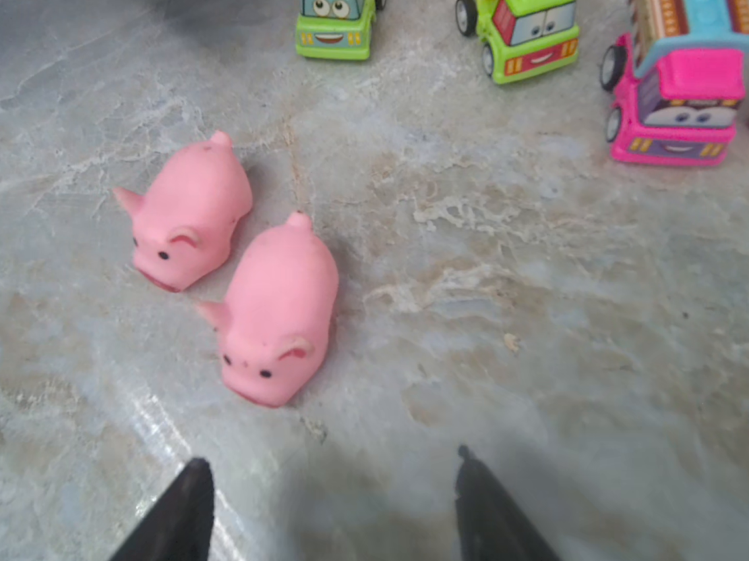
What would you say the width of the pink pig @ 198,197 is? Roughly is fine.
4 centimetres or so.
Find the depth of the pink pig @ 198,197. Roughly is fine.
That's 14 centimetres.
